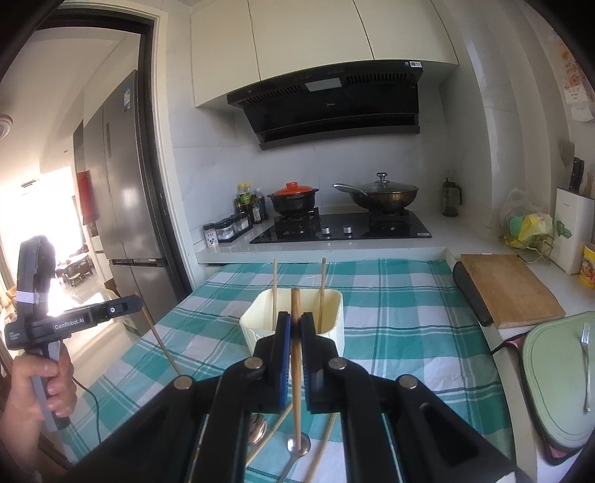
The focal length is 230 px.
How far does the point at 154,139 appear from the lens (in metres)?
0.739

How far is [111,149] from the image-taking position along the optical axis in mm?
871

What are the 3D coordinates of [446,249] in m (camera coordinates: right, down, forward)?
(0.507, -0.026, 0.637)

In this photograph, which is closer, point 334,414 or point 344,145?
point 334,414

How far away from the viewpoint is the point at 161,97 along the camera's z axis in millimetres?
685

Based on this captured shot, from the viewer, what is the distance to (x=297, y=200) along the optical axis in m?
1.007

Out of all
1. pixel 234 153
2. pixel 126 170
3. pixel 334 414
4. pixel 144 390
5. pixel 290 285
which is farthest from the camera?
pixel 234 153

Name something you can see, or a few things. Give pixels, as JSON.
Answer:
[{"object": "light wooden chopstick", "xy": [295, 356]}, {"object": "hob", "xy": [341, 226]}, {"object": "pale green board", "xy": [549, 372]}, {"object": "metal spoon", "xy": [295, 446]}, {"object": "fork", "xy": [588, 385]}, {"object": "wooden board", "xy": [508, 286]}]

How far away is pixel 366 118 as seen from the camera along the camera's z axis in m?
0.936

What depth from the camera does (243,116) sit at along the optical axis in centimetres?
122.6

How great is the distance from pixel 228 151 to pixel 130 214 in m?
0.668

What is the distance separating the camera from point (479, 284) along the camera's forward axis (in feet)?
1.306

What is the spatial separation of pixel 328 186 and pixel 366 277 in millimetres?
745

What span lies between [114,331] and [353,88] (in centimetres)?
296.9

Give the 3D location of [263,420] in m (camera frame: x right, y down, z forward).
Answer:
(-0.046, 0.247, 0.280)

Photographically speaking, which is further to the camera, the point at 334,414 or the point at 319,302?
the point at 319,302

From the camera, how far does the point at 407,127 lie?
2.979ft

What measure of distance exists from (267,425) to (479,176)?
3.464 ft
